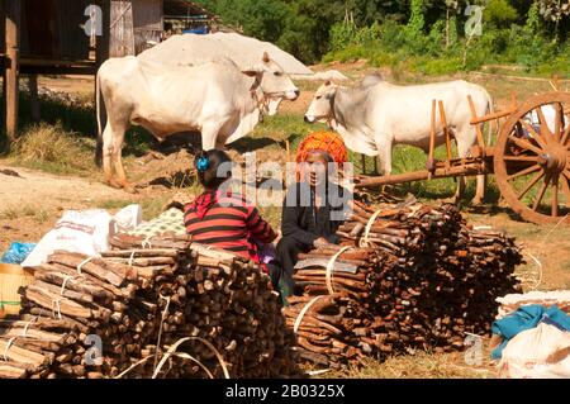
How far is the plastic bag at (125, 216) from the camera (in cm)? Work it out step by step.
Opposite edges: (112, 218), (141, 218)
Real size: about 18.7 cm
Size in pixels = 141 - 112 = 29 px
Focal length: about 1030 px
Depth = focal length * real size / size in pixels = 1030 * 18.7 / 29 = 664.2 cm
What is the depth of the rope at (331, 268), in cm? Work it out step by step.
Opposite edges: (347, 245), (329, 294)
Real size: about 35.1 cm
Size in pixels = sqrt((347 - 329)^2 + (294 - 245)^2) = 52 px
Depth = focal length * real size / size in pixels = 1030 * 35.1 / 52 = 695.2 cm
